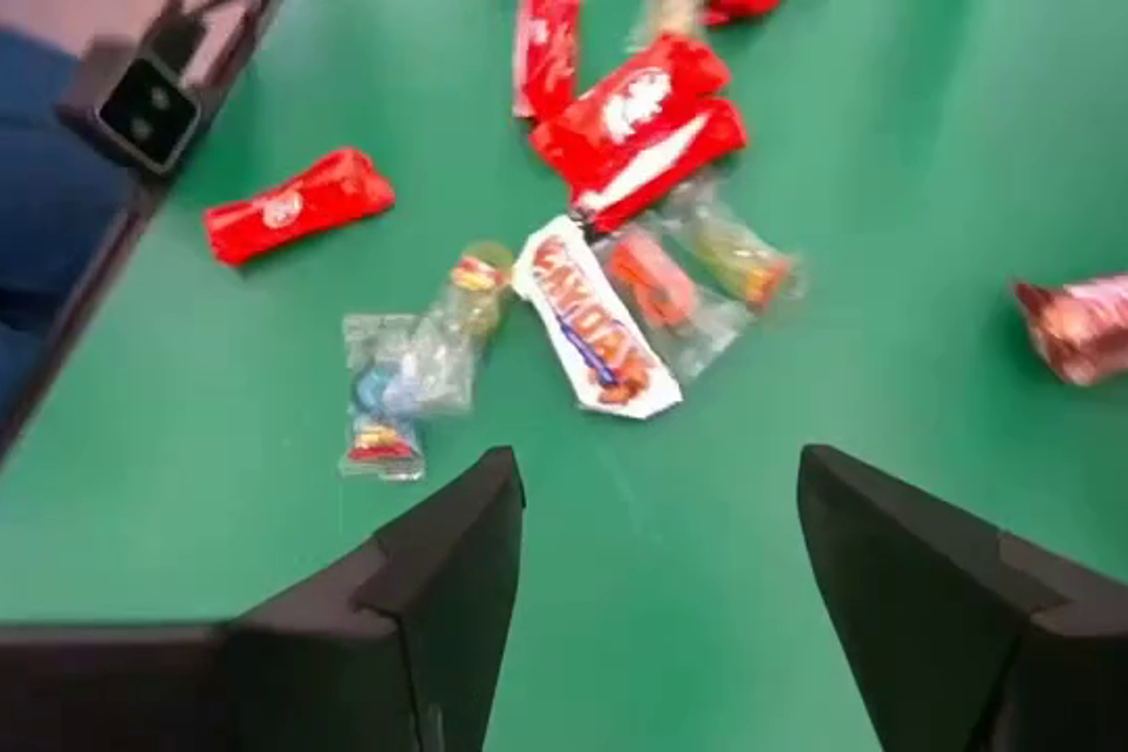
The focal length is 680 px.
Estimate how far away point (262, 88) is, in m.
0.363
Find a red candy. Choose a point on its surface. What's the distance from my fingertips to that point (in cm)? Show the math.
Where the fingertips would meet: pixel (656, 490), depth ~ 10.9 cm
Red candy: pixel (337, 191), depth ~ 31.7 cm
Ahead = object depth - fingertip depth = 31.7 - 10.9 = 20.8 cm
Right of the fingertips ~ -13.0 cm
Down from the fingertips ~ -10.5 cm
Distance = sqrt(ahead**2 + right**2 + down**2) = sqrt(20.8**2 + (-13.0)**2 + (-10.5)**2) = 26.7 cm
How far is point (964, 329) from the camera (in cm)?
28.0
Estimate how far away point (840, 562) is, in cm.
9.1
